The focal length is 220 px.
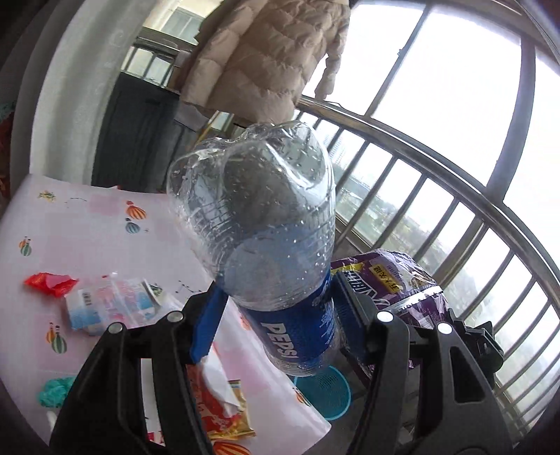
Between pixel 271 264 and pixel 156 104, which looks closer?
pixel 271 264

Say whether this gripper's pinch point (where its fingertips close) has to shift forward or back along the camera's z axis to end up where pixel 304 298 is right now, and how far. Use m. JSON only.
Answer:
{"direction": "back", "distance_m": 0.043}

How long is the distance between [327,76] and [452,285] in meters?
1.129

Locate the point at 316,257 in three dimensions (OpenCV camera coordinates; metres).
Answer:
(0.014, 0.014, 0.085)

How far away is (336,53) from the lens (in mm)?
791

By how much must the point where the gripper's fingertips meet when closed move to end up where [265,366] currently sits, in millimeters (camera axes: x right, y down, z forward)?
(-27, 208, 176)

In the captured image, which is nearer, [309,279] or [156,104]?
[309,279]

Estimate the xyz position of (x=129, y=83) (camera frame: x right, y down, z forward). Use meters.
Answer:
(-0.597, -0.551, 0.554)

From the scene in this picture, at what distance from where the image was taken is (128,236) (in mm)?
385

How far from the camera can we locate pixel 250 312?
90 mm

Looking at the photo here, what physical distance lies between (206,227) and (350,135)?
37.45 inches

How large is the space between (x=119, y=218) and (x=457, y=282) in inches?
44.04

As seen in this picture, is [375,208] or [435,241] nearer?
[435,241]

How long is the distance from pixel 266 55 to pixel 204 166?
2.657 feet

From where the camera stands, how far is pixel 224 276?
79mm

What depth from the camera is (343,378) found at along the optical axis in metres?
0.635

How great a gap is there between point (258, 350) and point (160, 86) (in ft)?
3.161

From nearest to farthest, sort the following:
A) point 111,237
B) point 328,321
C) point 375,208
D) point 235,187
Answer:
point 235,187
point 328,321
point 111,237
point 375,208

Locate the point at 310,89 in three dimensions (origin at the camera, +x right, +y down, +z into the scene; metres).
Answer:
(0.176, -0.785, 1.084)

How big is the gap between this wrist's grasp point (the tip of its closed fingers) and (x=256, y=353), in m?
0.275

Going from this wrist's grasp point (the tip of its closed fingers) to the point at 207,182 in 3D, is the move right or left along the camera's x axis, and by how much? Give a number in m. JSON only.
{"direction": "left", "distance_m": 0.026}

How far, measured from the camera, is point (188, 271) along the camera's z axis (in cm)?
41.0

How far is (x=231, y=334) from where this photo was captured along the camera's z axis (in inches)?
13.22

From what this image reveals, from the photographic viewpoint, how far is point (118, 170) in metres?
0.743

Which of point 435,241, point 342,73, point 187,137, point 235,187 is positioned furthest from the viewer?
point 187,137

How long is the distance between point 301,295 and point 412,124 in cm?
110.5

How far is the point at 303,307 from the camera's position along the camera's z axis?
8.9 centimetres
